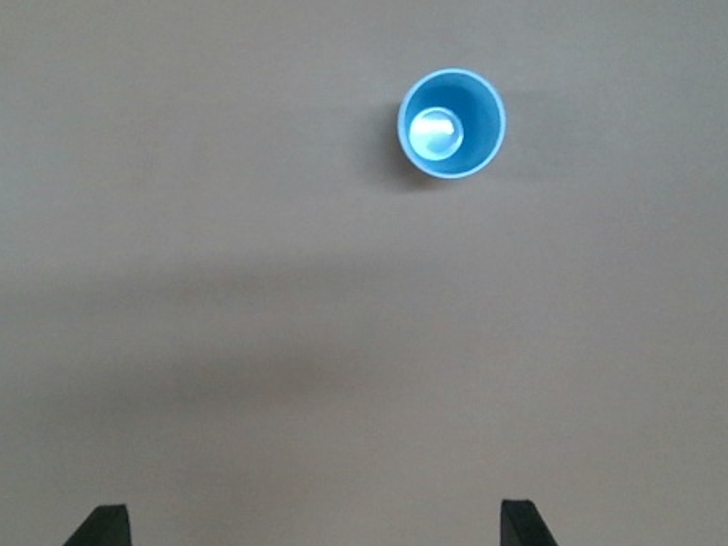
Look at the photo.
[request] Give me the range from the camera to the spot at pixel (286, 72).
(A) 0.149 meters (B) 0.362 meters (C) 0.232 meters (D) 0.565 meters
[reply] D
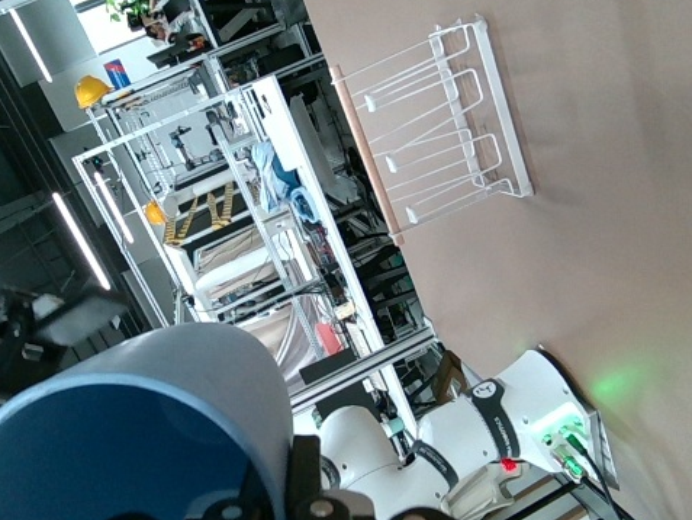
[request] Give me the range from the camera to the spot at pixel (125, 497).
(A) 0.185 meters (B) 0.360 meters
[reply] A
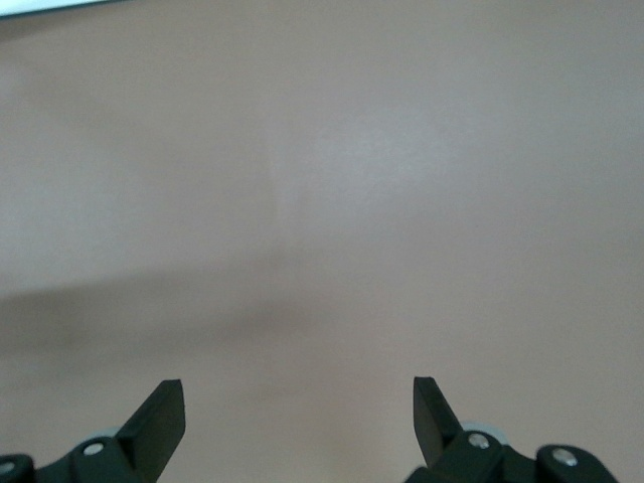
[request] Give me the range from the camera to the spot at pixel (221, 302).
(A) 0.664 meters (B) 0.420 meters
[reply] A
